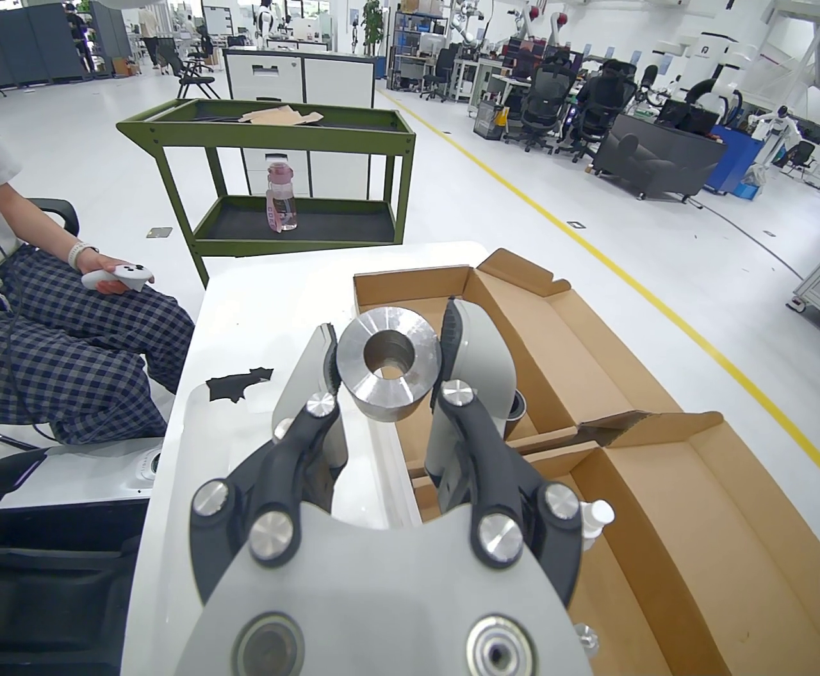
Q: The short metal cylinder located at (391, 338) narrower than 6 cm?
A: Yes.
Q: quick depth q: does the green cart need to go farther from the cam or closer to the cam to get to the box located at (701, 578)?
A: Closer.
Q: The short metal cylinder stays put while the box located at (701, 578) is moved to it. Is that move closer to the camera or farther from the camera?
A: Closer.
Q: Given the short metal cylinder, is the green cart left or right of it in the image?
A: Left.
Q: With the green cart as the goal, is the required motion of the box located at (701, 578) to the left or to the right in the image?
A: Left.
